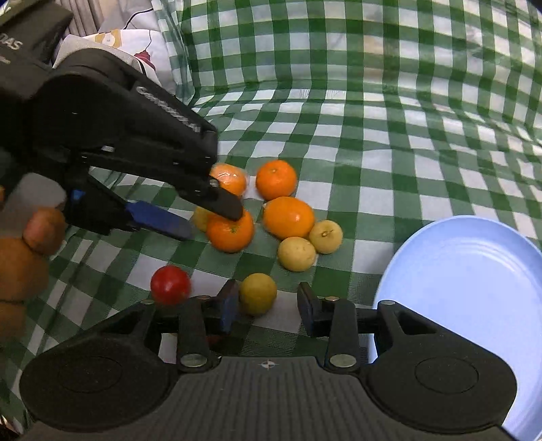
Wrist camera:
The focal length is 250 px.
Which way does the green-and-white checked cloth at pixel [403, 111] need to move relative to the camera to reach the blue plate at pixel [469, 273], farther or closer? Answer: Closer
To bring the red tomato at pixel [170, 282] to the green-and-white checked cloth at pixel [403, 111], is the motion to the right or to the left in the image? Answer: Right
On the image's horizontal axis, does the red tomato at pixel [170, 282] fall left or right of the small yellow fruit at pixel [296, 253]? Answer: Left
